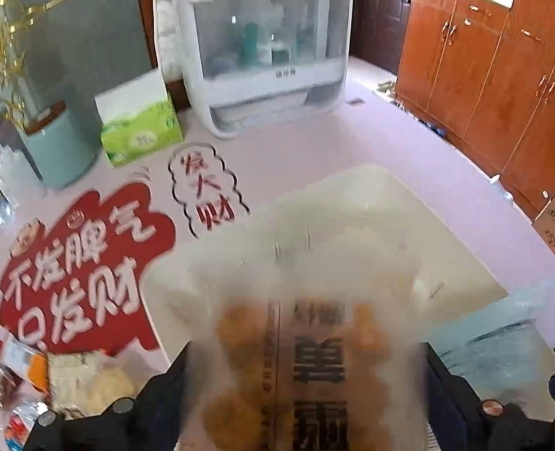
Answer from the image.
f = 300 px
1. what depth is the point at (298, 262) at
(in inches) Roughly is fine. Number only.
12
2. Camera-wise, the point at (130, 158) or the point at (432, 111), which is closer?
point at (130, 158)
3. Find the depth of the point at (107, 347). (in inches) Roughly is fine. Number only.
10
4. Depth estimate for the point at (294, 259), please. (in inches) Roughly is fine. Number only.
12
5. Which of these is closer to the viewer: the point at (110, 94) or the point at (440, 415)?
point at (440, 415)
